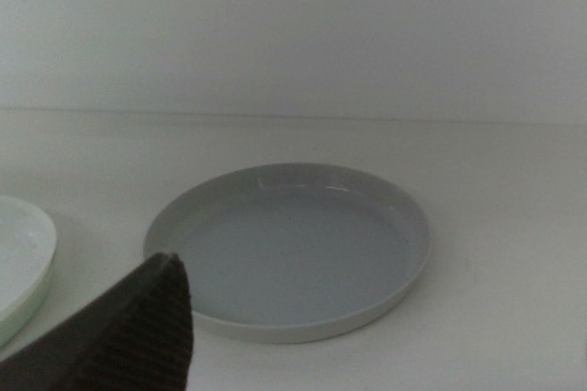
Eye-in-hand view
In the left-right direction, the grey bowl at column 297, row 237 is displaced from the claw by 5 cm to the left.
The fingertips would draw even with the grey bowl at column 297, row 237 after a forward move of 31 cm.
